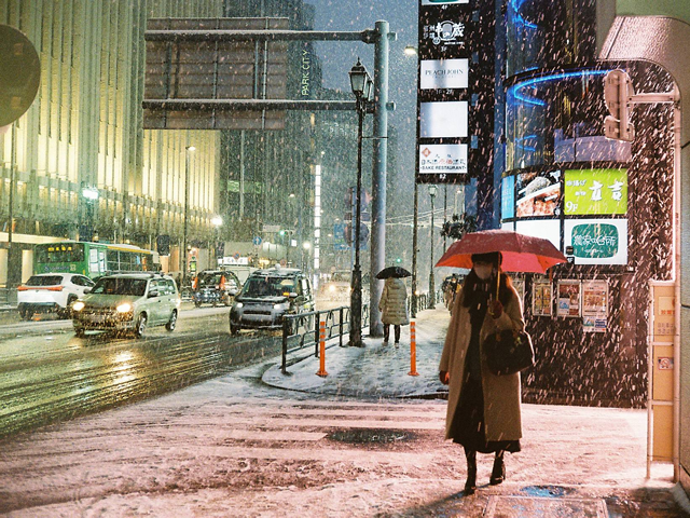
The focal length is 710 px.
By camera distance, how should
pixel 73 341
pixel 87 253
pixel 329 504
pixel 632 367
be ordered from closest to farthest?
pixel 329 504 < pixel 632 367 < pixel 73 341 < pixel 87 253

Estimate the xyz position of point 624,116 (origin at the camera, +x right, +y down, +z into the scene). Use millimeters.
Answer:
(2652, -1354, 6703)

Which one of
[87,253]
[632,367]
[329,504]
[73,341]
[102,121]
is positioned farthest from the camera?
[102,121]

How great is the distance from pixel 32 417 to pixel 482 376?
6225 millimetres

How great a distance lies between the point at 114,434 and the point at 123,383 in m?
4.29

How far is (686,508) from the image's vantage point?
5148mm

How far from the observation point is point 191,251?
73562mm

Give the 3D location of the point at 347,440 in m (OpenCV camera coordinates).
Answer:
(0.03, 1.99, 7.74)

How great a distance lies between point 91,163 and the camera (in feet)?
191

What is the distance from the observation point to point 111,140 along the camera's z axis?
6153cm

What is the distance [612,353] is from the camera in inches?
458

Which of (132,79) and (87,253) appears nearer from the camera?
(87,253)

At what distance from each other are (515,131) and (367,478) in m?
9.32

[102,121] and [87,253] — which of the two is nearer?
[87,253]

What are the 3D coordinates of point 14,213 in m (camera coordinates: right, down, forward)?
(-22.36, -3.10, 47.84)

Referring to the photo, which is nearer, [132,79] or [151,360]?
[151,360]

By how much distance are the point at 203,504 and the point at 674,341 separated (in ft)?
13.2

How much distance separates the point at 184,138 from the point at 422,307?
4521 cm

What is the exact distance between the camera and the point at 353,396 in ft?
36.3

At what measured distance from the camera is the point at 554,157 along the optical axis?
14.1 m

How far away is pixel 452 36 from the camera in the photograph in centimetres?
1894

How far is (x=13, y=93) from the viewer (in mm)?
4289

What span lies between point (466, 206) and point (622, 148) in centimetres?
3494
